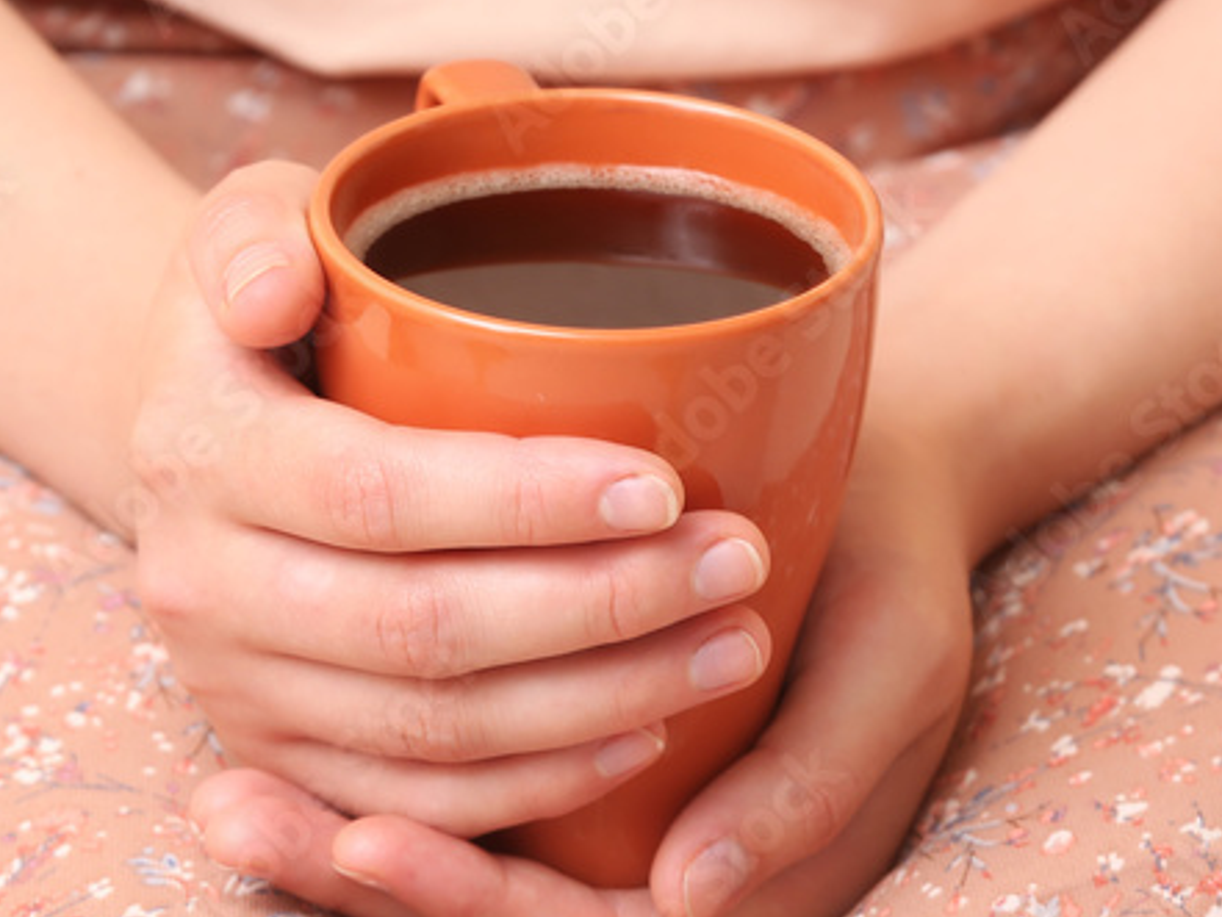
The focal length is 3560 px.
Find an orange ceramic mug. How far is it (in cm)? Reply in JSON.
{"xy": [624, 378], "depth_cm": 49.6}
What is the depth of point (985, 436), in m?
0.623
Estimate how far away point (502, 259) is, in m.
0.540
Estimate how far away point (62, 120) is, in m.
0.649
